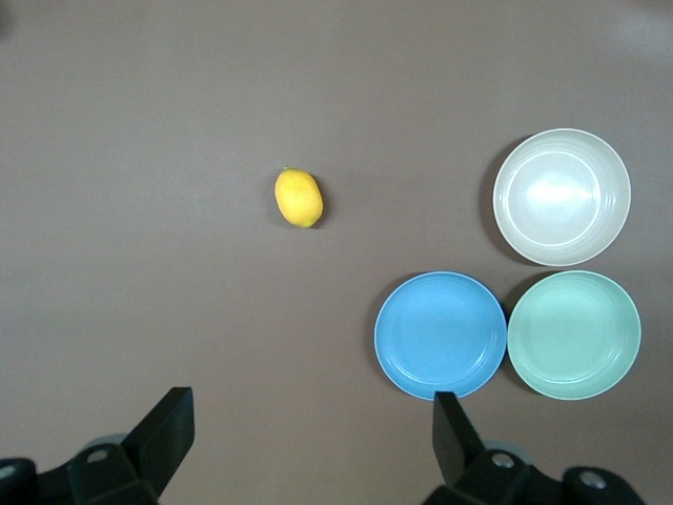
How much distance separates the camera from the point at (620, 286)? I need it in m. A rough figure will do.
I'd estimate 0.62 m.
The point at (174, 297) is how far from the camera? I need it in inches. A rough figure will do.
Looks like 25 in.
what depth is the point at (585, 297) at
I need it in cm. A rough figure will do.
The camera is 61 cm from the point at (585, 297).
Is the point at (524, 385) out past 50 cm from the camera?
Yep
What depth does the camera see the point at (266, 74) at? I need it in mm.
Somewhere near 604 mm.
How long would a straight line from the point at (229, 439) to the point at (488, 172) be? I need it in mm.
Approximately 584 mm.
